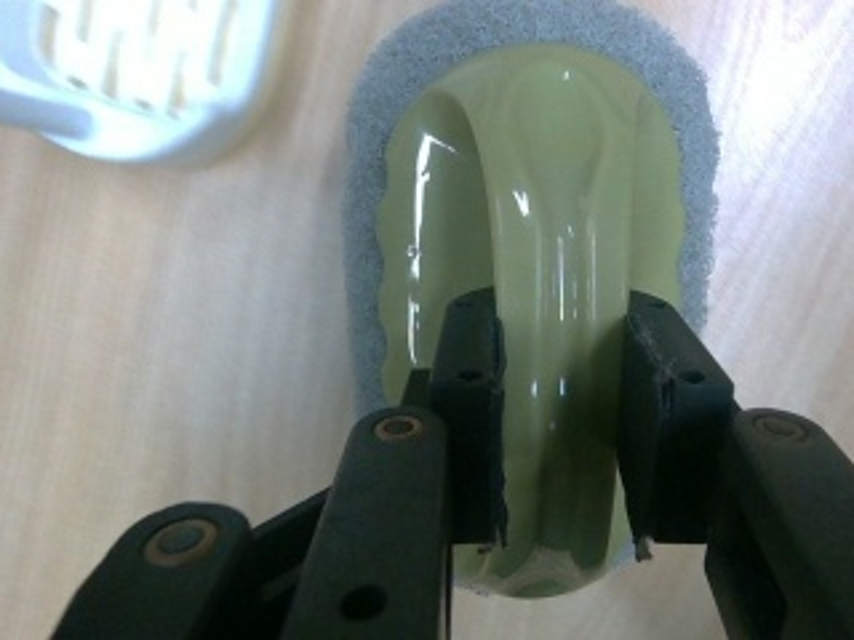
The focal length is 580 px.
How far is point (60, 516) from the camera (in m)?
0.194
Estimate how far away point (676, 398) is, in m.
0.075
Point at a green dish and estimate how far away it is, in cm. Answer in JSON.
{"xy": [532, 209], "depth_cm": 9.4}
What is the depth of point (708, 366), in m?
0.080
